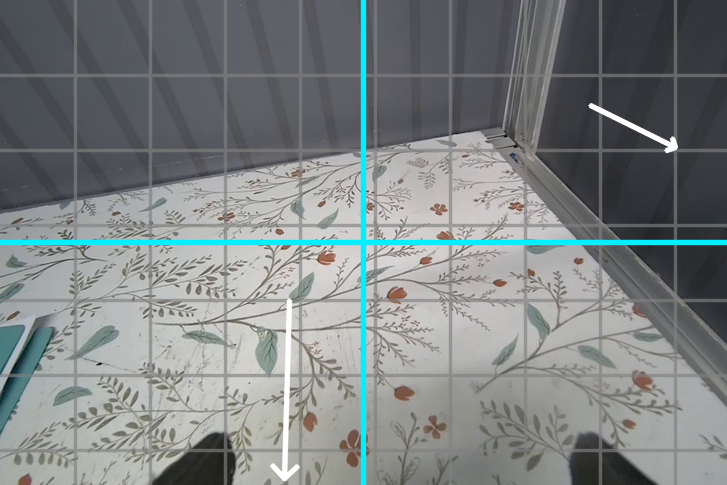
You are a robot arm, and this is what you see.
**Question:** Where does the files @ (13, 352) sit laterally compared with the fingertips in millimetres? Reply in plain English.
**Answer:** 268 millimetres to the left, roughly.

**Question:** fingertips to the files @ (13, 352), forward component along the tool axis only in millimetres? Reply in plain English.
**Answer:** The files @ (13, 352): 129 millimetres.

